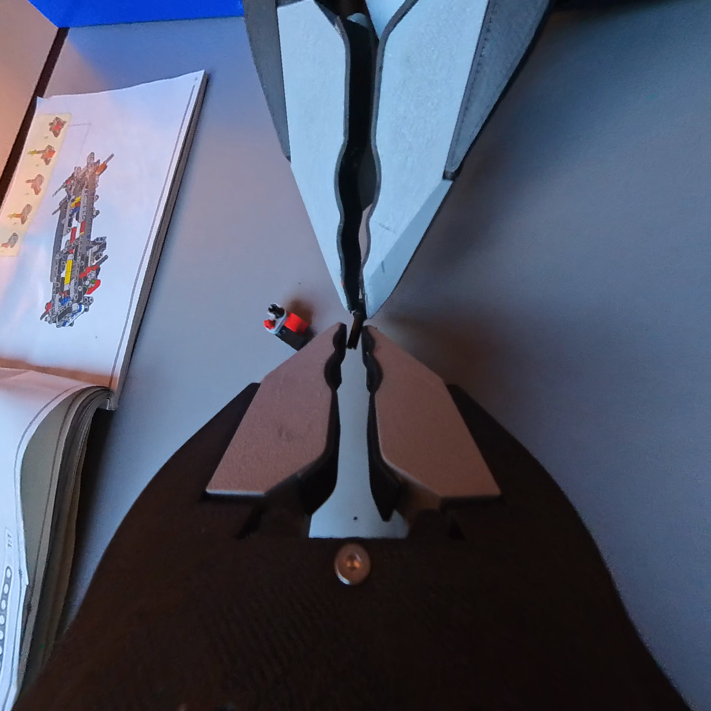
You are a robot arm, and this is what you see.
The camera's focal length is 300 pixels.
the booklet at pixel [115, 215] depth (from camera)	9 in
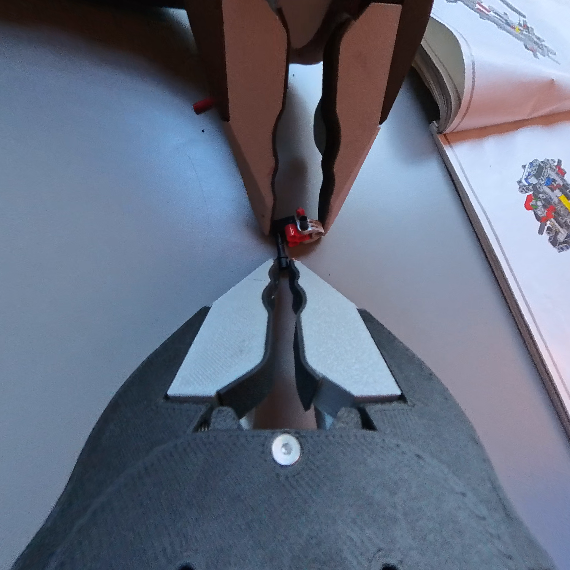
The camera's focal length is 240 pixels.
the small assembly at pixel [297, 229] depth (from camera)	6 in
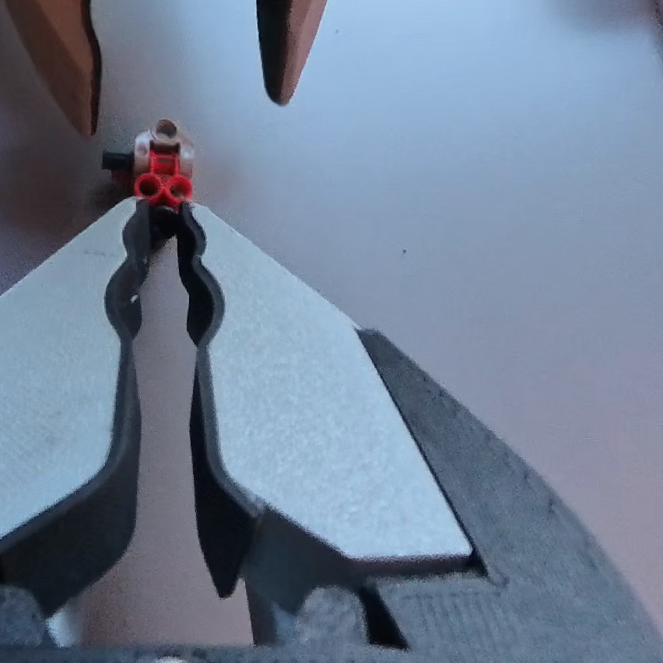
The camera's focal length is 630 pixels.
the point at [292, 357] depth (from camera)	4 in
